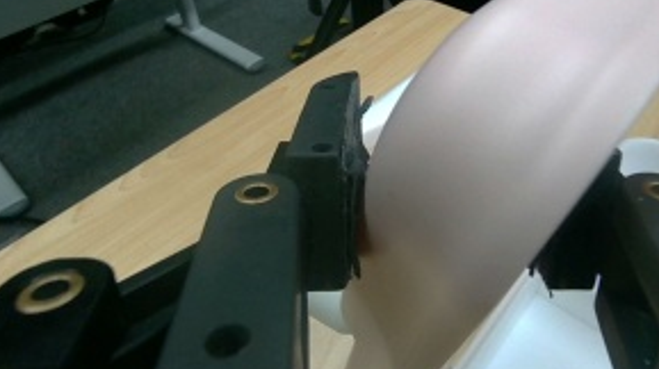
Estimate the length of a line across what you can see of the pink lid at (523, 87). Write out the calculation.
Real size ≈ 3.0 cm
Endpoints: (454, 35), (611, 152)
Size in the image = √((611 − 454)² + (152 − 35)²) = 196 px
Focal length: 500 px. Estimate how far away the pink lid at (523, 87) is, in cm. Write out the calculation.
Depth = focal length × real size / size in the image = 500 × 3.0 / 196 = 7.7 cm
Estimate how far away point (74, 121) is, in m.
1.454
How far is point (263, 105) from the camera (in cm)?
49.8
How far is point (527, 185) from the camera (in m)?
0.070
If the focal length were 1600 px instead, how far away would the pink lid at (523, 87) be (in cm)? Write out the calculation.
Depth = focal length × real size / size in the image = 1600 × 3.0 / 196 = 24.5 cm
